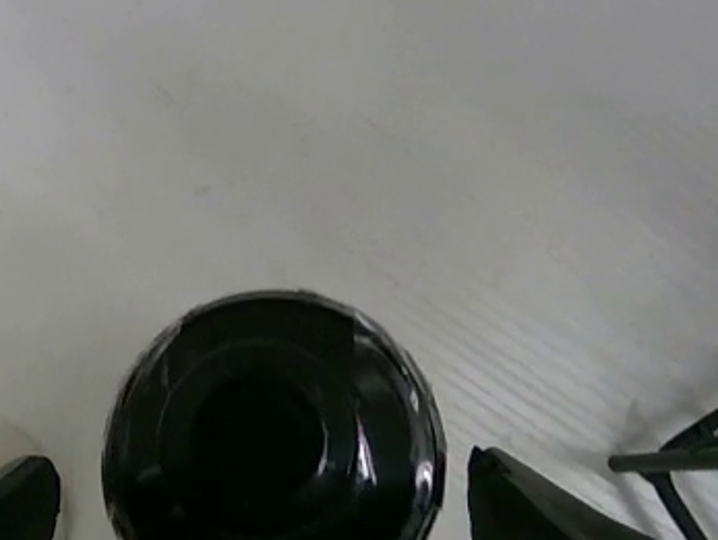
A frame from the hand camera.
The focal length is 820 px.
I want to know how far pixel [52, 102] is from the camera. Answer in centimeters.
about 25.8 cm
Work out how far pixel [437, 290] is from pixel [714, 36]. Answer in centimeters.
about 12.0 cm
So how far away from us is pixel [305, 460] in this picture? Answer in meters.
about 0.120 m
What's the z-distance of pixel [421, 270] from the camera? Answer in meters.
about 0.251 m
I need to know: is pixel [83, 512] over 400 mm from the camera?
nope
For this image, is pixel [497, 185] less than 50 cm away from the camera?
yep
